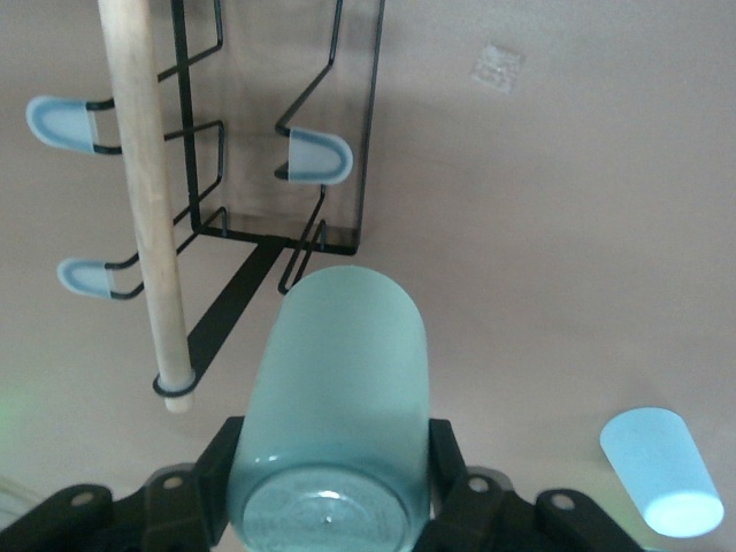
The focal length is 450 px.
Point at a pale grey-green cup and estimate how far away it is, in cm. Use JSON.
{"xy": [345, 380], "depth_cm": 14.0}
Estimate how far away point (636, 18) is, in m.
0.261
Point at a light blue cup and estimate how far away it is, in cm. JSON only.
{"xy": [661, 473], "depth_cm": 35.9}
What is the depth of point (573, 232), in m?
0.329
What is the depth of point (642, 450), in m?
0.378
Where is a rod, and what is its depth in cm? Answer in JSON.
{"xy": [144, 196], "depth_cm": 15.4}
